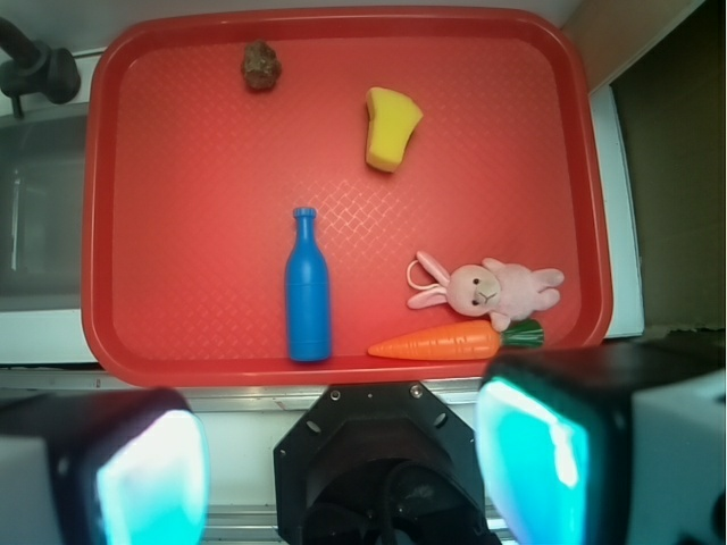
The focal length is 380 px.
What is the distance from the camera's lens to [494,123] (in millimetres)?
307

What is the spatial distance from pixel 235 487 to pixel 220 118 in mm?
300

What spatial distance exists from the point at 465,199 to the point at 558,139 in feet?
0.326

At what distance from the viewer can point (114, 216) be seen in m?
0.295

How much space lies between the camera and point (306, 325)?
275 millimetres

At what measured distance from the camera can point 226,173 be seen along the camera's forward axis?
0.301 m

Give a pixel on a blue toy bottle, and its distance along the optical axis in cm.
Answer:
(307, 290), 27.7 cm

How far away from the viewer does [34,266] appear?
1.013ft

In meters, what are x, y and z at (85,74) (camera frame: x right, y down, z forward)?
(-0.237, -0.186, 0.318)

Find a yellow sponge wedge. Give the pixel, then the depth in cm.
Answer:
[391,127], 29.2 cm

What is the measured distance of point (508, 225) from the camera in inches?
11.78

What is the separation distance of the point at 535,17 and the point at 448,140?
139 millimetres

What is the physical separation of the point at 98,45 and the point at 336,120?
0.235 metres

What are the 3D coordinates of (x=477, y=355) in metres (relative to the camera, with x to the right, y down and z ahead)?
(0.098, 0.058, 0.276)

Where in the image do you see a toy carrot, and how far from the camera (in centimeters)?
[448,337], 28.1 centimeters

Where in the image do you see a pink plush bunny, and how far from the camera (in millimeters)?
[489, 285], 281 millimeters

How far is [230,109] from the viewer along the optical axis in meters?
0.306

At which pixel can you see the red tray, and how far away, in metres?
(170, 228), 0.296 metres

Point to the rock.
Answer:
[261,65]

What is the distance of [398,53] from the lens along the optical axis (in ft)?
1.022
